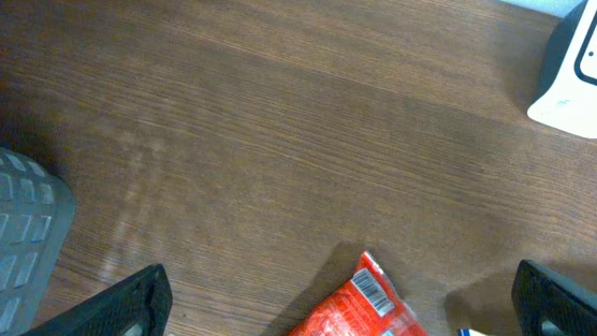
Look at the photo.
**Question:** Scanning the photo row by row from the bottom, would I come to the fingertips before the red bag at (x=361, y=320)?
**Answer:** nope

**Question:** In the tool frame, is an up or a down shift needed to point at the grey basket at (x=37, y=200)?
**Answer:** down

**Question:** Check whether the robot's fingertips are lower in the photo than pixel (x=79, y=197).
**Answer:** yep

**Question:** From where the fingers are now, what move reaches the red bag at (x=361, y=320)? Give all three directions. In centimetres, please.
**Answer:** 1.4 cm right, 18.3 cm down, 13.6 cm forward

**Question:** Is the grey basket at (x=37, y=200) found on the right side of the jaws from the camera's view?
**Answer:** nope

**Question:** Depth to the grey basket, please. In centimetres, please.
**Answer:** 28.5 cm

